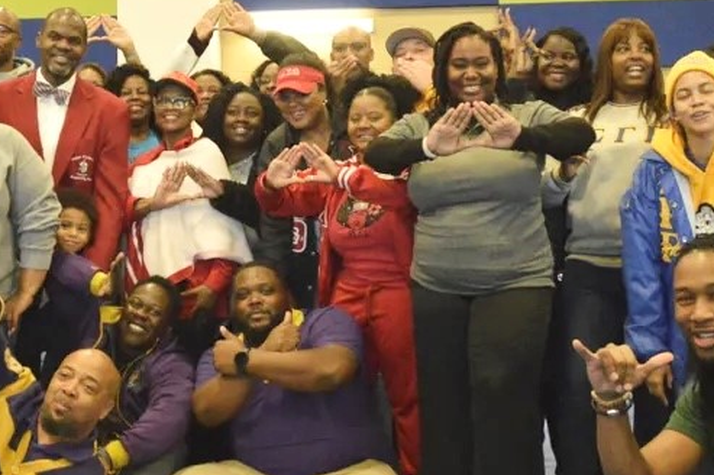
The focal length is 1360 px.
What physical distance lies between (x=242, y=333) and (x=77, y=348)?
24.2 inches

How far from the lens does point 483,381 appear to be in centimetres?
458

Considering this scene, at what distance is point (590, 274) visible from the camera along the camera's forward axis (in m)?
4.84

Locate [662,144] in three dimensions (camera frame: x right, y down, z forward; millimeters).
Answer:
(981, -306, 4543)

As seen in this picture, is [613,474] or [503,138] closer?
[613,474]

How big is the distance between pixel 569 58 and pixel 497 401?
154 cm

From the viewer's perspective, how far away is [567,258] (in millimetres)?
4920

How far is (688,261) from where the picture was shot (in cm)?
322

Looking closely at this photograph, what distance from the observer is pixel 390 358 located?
194 inches

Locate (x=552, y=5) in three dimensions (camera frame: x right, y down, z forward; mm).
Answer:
(1498, -1799, 10688)

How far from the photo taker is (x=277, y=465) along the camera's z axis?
15.8 feet

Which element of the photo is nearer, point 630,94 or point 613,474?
point 613,474

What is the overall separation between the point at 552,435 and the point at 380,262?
2.86 ft

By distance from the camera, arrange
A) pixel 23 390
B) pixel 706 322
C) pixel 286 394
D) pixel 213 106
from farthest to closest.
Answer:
1. pixel 213 106
2. pixel 286 394
3. pixel 23 390
4. pixel 706 322

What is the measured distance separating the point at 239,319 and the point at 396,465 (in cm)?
78

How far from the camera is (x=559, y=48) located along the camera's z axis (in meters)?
5.42

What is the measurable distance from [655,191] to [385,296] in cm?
101

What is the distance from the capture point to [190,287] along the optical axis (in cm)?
507

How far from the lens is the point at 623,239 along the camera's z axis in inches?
181

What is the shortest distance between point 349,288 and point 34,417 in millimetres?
1387

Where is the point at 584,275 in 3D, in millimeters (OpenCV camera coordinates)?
(778, 129, 4846)

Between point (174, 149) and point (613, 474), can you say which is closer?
point (613, 474)

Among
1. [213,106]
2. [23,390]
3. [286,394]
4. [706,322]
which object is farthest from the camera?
[213,106]
